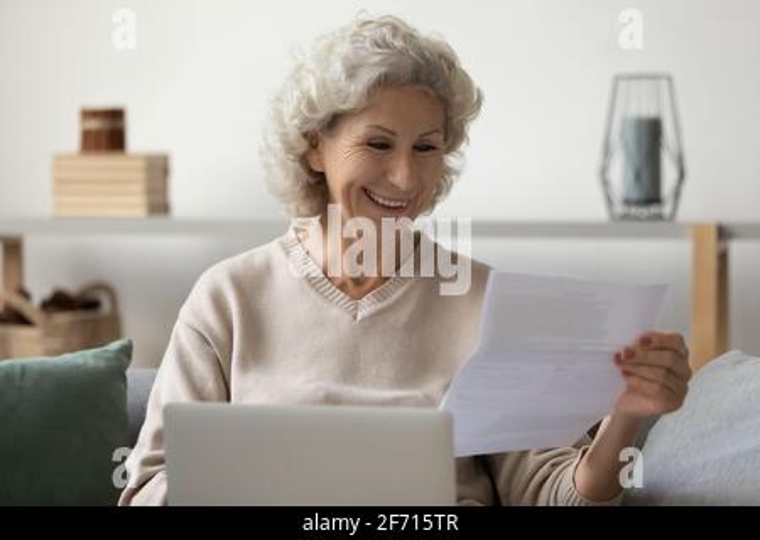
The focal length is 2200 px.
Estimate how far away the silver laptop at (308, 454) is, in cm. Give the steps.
Edge pixels: (165, 454), (453, 454)
Actual size ≈ 29.3 cm
Apparent size = 453 - 165 = 288 px
Depth = focal length · actual size / apparent size = 2200 · 29.3 / 288 = 223.8 cm
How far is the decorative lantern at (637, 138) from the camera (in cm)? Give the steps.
Edge pixels: (642, 73), (642, 220)
Actual size ≈ 24.2 cm
Apparent size = 220 - 73 = 147 px
Depth = focal length · actual size / apparent size = 2200 · 24.2 / 147 = 362.2 cm
